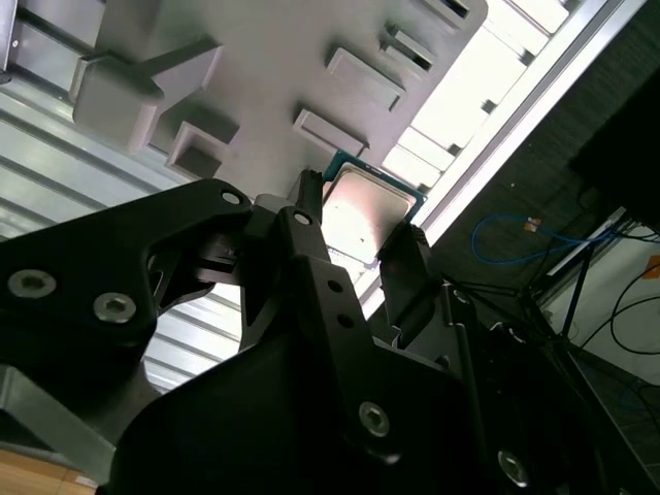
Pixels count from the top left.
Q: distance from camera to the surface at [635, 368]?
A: 1.489 m
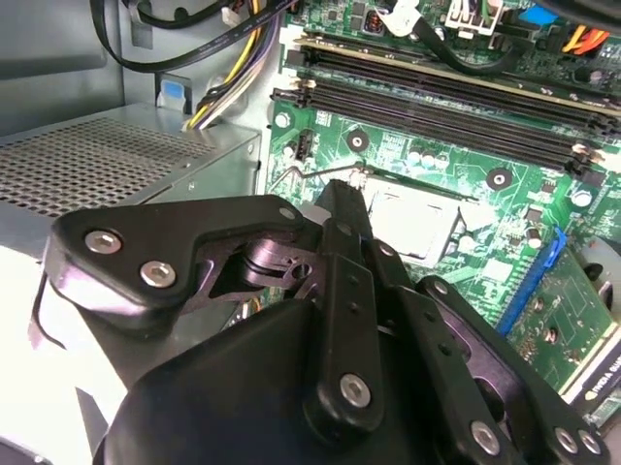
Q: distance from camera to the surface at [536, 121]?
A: 0.178 m
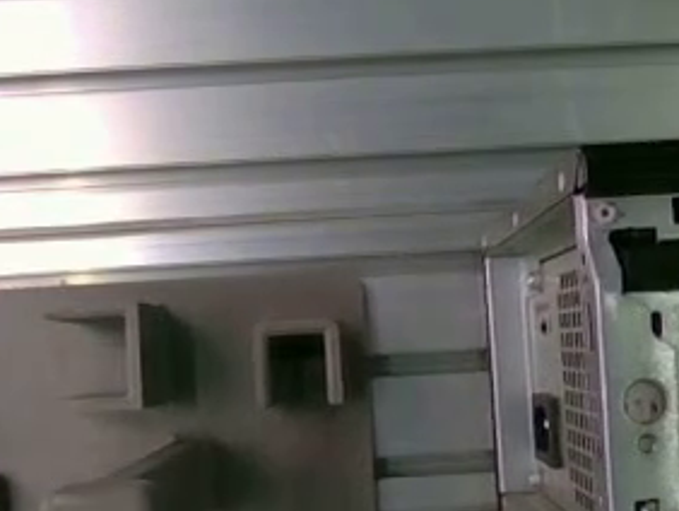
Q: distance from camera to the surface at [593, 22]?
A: 0.389 m
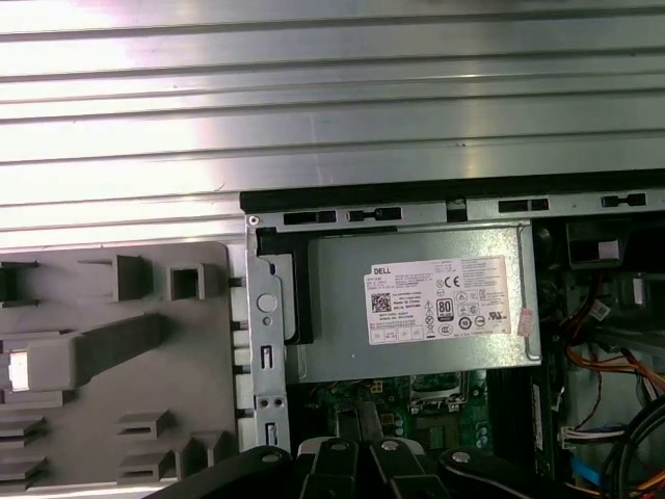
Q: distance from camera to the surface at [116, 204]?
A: 0.378 m
